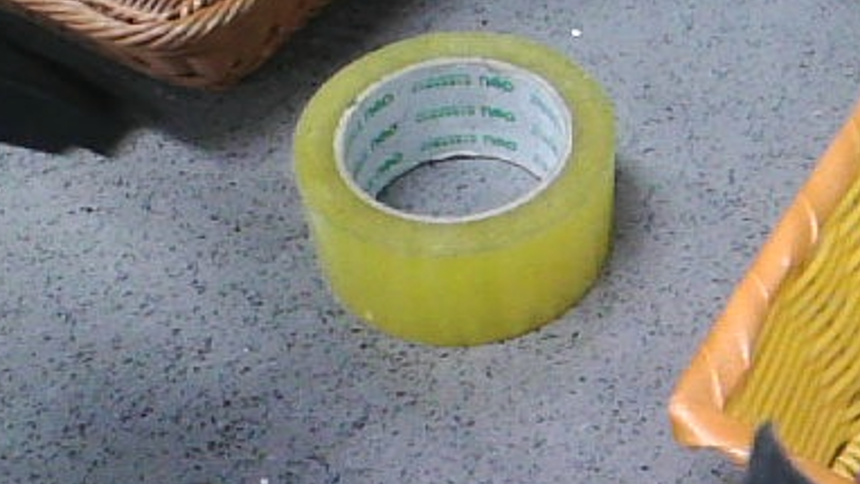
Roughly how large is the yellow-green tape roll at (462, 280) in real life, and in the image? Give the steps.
Physical size ≈ 10.4 cm
Edge pixels: (300, 187), (613, 187)
Size in the image = 613 - 300 = 313 px
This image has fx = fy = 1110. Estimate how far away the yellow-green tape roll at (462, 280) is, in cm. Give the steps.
Distance = focal length * physical size / size in the image = 1110 * 10.4 / 313 = 36.9 cm
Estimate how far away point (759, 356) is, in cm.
29.2
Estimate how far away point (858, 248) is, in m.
0.33
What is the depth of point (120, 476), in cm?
35.5
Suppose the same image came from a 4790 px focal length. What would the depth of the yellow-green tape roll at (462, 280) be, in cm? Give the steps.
Distance = focal length * physical size / size in the image = 4790 * 10.4 / 313 = 159.2 cm
